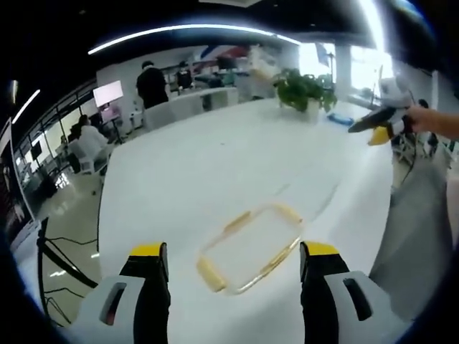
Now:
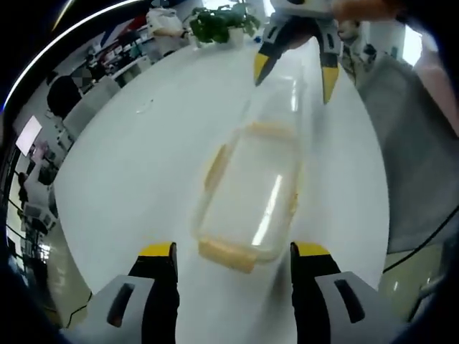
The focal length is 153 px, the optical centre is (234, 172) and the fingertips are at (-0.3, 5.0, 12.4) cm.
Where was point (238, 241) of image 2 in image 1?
[221, 270]
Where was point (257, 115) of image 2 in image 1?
[288, 198]
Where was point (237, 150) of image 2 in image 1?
[258, 218]
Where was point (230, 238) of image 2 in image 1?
[218, 266]
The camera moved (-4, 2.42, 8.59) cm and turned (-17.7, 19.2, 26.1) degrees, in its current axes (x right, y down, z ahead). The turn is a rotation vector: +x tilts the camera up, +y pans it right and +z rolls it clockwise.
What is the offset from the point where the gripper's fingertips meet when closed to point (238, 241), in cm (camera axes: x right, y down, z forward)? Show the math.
In image 1: (221, 270)
Lens distortion: too large to triangulate
Depth by eye ≈ 15.9 cm
Right of the camera ≈ 0.5 cm
Down from the camera ≈ 7.7 cm
Offset = (right, down, depth) − fingertips = (0.5, 7.7, 15.9) − (-0.3, 5.0, 12.4) = (0.8, 2.7, 3.5) cm
Would closing now pinch that exact spot? no
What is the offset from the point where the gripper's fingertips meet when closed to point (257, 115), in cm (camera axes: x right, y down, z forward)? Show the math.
In image 1: (288, 198)
Lens distortion: too large to triangulate
Depth by eye ≈ 26.2 cm
Right of the camera ≈ 4.2 cm
Down from the camera ≈ -10.2 cm
Offset = (right, down, depth) − fingertips = (4.2, -10.2, 26.2) − (-0.3, 5.0, 12.4) = (4.5, -15.2, 13.8) cm
Would closing now pinch that exact spot? no
